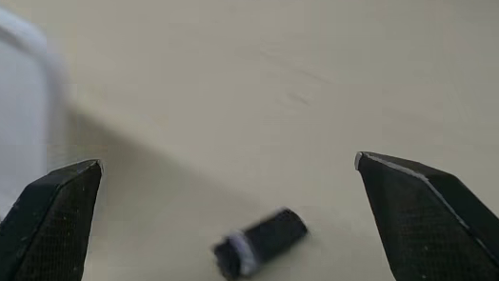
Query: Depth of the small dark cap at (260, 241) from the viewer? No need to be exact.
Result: It's roughly 16 cm from the lens.
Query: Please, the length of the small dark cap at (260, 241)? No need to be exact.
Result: About 4 cm.
